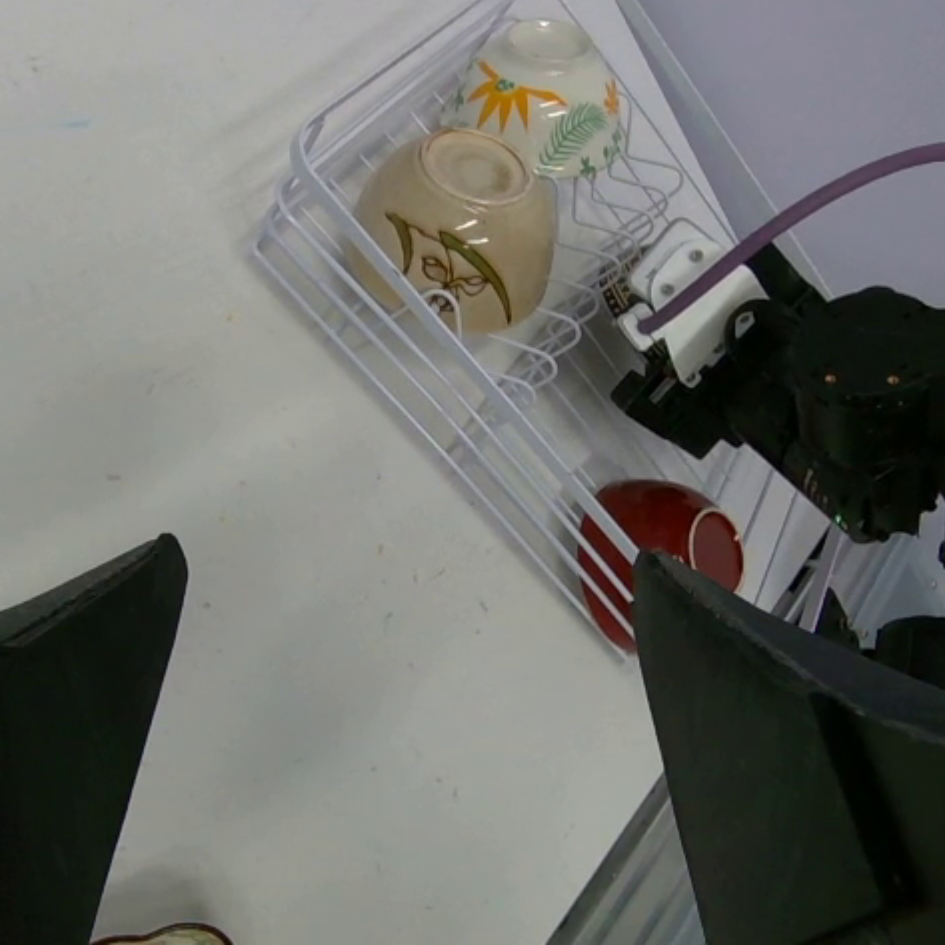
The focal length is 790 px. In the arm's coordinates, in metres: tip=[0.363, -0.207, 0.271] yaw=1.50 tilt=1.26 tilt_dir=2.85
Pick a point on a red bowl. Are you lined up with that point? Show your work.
Red bowl: pixel (664, 516)
Where the gripper would land, going straight down: (107, 647)
Gap right in the image ≈ 0.294 m
Gap up in the image ≈ 0.090 m
Image right, in the arm's axes = (cos(yaw), sin(yaw)) = (cos(1.50), sin(1.50)) = (0.071, 0.997)
Image up, in the arm's axes = (-sin(yaw), cos(yaw)) = (-0.997, 0.071)
Move = gap right × image right + gap up × image up = 0.294 × (0.071, 0.997) + 0.090 × (-0.997, 0.071) = (-0.069, 0.300) m
New position = tip + move = (0.363, -0.207) + (-0.069, 0.300) = (0.294, 0.093) m
Distance to move = √((-0.069)² + 0.300²) = 0.308 m
Lined up (within 0.02 m)? 0.308 ≥ 0.02, so no
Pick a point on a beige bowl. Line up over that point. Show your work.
Beige bowl: pixel (454, 206)
Where the gripper would land, going straight down: (107, 647)
Gap right in the image ≈ 0.108 m
Gap up in the image ≈ 0.208 m
Image right, in the arm's axes = (cos(yaw), sin(yaw)) = (cos(1.50), sin(1.50)) = (0.071, 0.997)
Image up, in the arm's axes = (-sin(yaw), cos(yaw)) = (-0.997, 0.071)
Move = gap right × image right + gap up × image up = 0.108 × (0.071, 0.997) + 0.208 × (-0.997, 0.071) = (-0.200, 0.122) m
New position = tip + move = (0.363, -0.207) + (-0.200, 0.122) = (0.163, -0.085) m
Distance to move = √((-0.200)² + 0.122²) = 0.234 m
Lined up before moving (within 0.02 m)? 0.234 ≥ 0.02, so no
